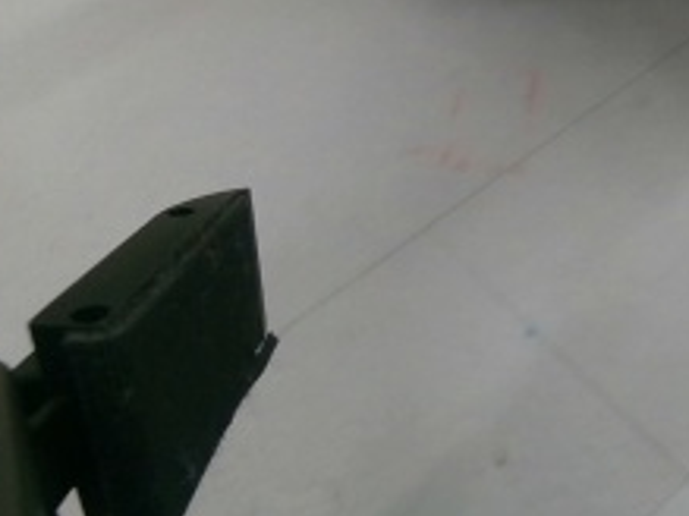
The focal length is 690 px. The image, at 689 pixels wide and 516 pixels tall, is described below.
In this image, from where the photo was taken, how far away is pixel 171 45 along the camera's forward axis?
254mm

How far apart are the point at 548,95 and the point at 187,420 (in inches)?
6.42

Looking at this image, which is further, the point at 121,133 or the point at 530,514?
the point at 121,133

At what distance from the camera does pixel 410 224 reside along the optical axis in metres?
0.191

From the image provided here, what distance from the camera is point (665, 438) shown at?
5.65 inches

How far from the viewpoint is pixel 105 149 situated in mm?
230

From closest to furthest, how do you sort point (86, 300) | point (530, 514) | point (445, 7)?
point (86, 300) < point (530, 514) < point (445, 7)

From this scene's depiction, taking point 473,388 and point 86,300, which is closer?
point 86,300

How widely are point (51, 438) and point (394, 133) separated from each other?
153mm

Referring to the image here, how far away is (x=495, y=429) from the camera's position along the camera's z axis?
0.154 m

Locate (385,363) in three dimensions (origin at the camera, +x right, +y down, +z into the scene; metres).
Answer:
(0.011, 0.026, 0.169)

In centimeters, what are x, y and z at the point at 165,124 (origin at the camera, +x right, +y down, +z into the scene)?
(-5.5, -4.2, 23.2)

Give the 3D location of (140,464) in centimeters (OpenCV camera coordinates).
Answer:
(-2.2, 2.3, 7.9)

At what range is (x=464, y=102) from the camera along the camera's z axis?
214 mm

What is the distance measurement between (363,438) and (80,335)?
96 mm

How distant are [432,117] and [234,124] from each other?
0.062m

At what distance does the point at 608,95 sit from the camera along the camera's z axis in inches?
8.01

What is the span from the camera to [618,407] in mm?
150

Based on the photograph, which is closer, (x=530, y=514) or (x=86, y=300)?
(x=86, y=300)

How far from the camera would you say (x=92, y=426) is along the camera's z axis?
3.01 inches

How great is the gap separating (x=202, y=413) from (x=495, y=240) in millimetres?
112

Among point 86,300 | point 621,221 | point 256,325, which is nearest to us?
point 86,300

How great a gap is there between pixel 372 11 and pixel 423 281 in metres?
0.114
